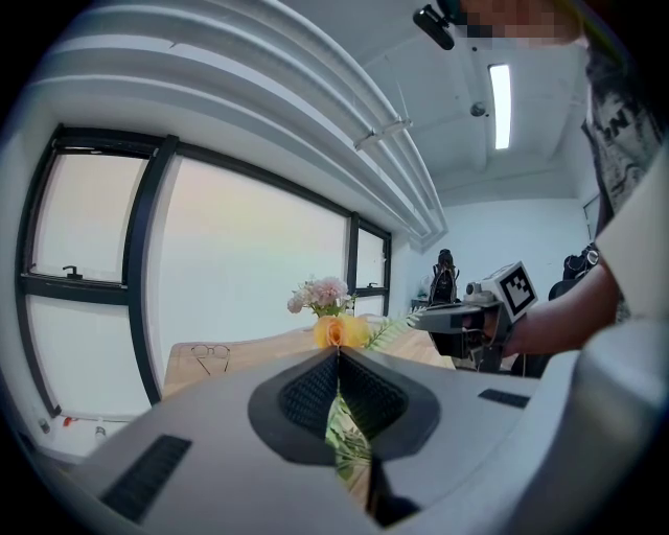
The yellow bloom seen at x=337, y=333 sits 121 mm from the camera.
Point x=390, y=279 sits 2265 mm from the camera.
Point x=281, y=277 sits 1150 mm from the camera.
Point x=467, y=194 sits 2280 mm from the camera.
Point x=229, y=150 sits 729 mm from the camera.
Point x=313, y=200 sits 1309 mm from the camera.
